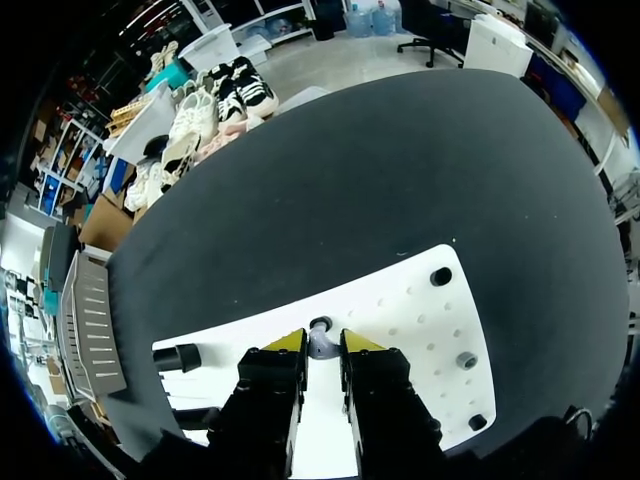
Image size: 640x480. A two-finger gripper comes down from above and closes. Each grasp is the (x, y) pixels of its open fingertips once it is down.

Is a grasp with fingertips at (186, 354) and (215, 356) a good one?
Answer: Yes

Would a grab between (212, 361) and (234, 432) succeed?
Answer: No

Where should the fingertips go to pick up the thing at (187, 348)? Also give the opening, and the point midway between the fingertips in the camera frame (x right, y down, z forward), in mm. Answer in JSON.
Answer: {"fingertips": [[198, 382], [205, 327]], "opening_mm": 53, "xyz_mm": [-100, 86, 134]}

